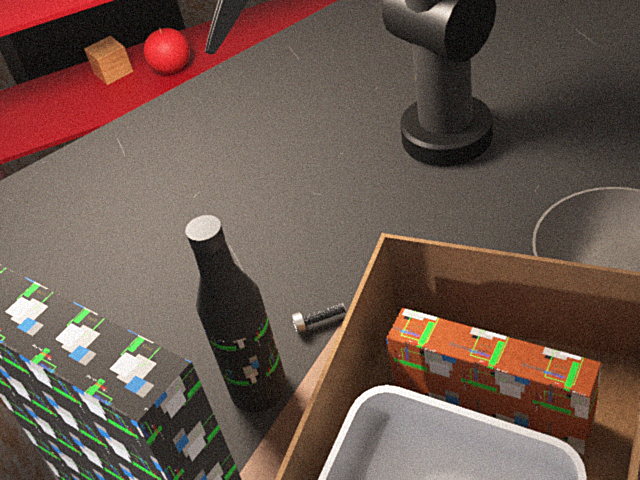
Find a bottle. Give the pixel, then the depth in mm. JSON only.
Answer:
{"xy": [235, 321], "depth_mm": 779}

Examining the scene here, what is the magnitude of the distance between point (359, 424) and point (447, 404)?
7.8 centimetres

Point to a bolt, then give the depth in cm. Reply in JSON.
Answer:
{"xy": [316, 317], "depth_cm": 93.2}

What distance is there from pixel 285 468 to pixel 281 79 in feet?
2.37

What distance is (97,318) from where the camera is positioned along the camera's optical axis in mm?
599

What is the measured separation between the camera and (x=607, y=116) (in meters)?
1.11

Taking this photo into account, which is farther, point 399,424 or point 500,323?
point 500,323

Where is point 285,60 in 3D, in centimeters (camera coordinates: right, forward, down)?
(-5.2, 131.4, -26.9)

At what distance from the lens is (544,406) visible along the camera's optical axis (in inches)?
29.96

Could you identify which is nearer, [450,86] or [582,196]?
[582,196]

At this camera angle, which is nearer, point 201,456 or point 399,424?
point 201,456

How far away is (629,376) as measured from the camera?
2.739 ft

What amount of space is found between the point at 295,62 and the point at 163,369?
32.55 inches

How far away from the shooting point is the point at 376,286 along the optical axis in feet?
2.79

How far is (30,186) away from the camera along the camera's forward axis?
3.914ft

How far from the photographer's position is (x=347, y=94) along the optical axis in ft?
4.03

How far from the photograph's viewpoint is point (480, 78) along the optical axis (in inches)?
47.56

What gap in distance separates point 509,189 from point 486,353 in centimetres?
32.9

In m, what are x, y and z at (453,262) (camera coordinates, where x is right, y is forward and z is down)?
(0.128, 0.843, 0.022)
